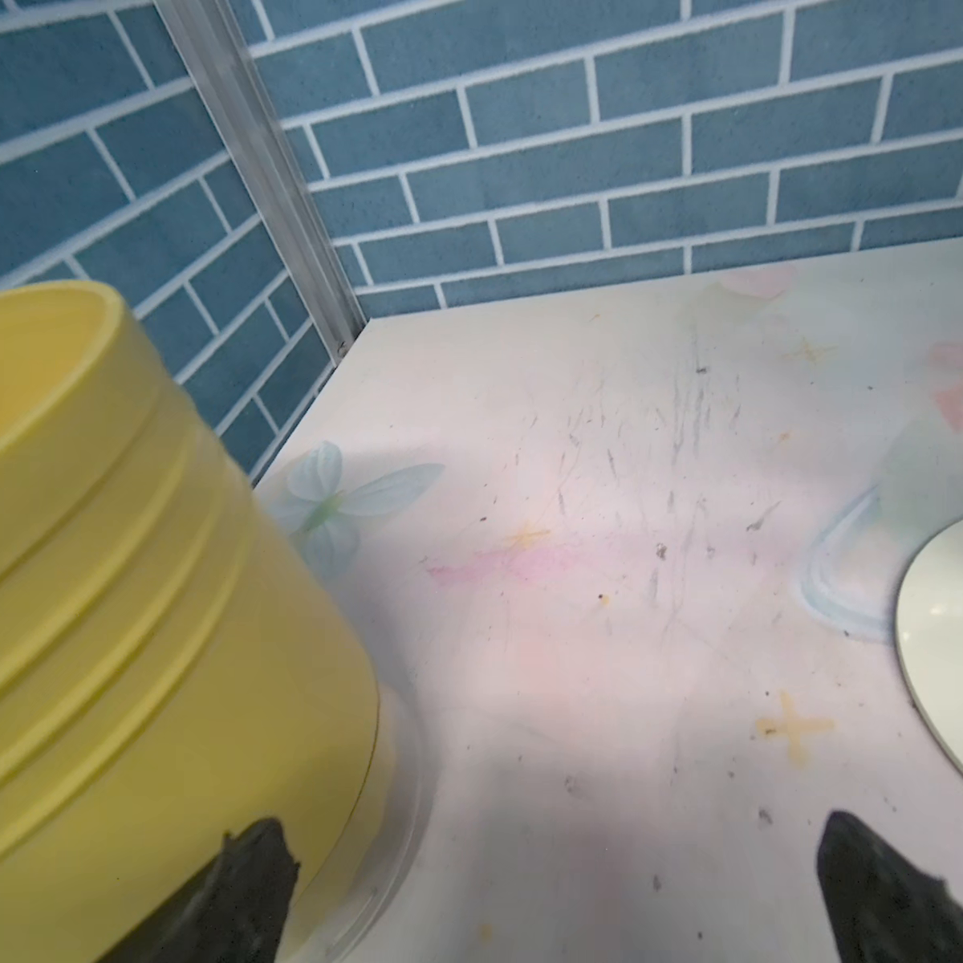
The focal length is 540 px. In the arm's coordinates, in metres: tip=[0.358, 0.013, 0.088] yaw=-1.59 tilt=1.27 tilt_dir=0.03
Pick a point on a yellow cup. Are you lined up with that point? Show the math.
Yellow cup: at (84, 667)
Going straight down, the gripper lands at: (602, 927)
Offset right in the picture ≈ -0.061 m
Offset up in the picture ≈ 0.009 m
Picture right, in the arm's axes = (cos(yaw), sin(yaw)) = (cos(-1.59), sin(-1.59)) = (-0.019, -1.000)
Picture up, in the arm's axes = (-sin(yaw), cos(yaw)) = (1.000, -0.019)
Move = offset right × picture right + offset up × picture up = -0.061 × (-0.019, -1.000) + 0.009 × (1.000, -0.019) = (0.010, 0.061) m
Goal = tip + move = (0.358, 0.013) + (0.010, 0.061) = (0.368, 0.074) m
Length of the move = √(0.010² + 0.061²) = 0.062 m
Lined up (within 0.02 m)? 0.062 ≥ 0.02, so no
